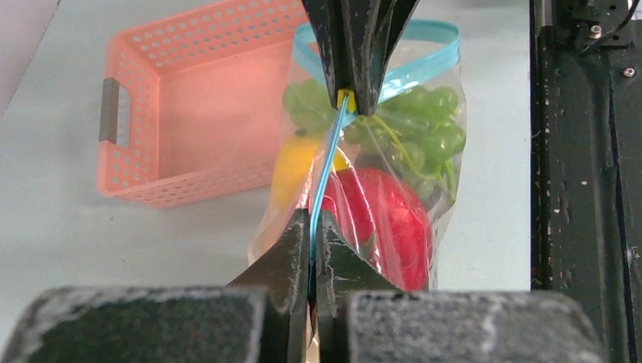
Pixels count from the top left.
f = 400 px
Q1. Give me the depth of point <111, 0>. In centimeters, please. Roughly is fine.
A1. 62 centimeters

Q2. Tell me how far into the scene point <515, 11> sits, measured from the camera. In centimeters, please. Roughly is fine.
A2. 46 centimeters

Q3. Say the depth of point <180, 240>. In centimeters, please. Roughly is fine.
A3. 44 centimeters

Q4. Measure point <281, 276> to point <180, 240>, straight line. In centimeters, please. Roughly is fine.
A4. 39 centimeters

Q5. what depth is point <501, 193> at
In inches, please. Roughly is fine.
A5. 15 inches

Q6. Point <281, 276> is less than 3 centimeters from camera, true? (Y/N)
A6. N

